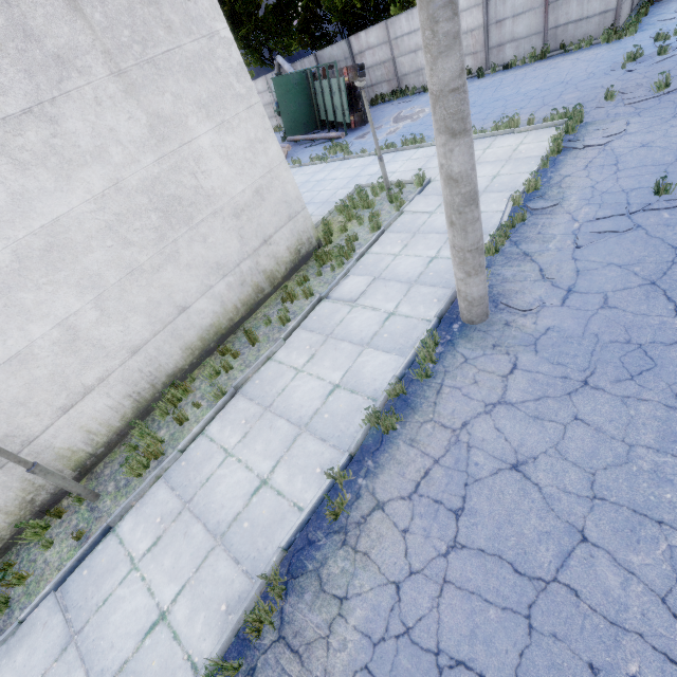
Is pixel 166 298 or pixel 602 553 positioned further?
pixel 166 298

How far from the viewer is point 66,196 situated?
5.74 m

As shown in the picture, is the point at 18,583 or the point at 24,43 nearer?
the point at 24,43

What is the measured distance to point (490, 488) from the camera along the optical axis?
13.6 ft

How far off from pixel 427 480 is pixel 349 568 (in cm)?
143

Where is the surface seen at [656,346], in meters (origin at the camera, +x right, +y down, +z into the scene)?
(4.38, 0.11, 4.66)

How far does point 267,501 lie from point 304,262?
682cm

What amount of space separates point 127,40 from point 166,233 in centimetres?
321

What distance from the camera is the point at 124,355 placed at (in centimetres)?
694

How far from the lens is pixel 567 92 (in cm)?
1223

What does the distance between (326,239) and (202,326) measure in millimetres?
4528

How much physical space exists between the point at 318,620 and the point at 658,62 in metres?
18.0

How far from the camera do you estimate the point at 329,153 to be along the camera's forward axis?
17.6 m

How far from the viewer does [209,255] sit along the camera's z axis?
7.84 meters

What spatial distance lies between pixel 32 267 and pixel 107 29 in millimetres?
4181

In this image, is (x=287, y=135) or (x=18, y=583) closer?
(x=18, y=583)

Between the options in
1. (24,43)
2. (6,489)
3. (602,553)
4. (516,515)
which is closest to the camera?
(602,553)

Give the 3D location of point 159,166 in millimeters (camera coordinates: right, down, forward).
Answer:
(-3538, -3392, 6680)

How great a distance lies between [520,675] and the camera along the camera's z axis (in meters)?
3.02

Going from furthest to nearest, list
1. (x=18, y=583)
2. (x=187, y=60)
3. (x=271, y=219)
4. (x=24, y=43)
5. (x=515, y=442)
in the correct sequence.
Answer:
(x=271, y=219) > (x=187, y=60) > (x=18, y=583) > (x=24, y=43) > (x=515, y=442)

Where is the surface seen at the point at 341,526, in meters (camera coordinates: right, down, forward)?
(0.03, 2.47, 4.46)

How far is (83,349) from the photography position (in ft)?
20.9

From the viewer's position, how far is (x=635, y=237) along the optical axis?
620 cm
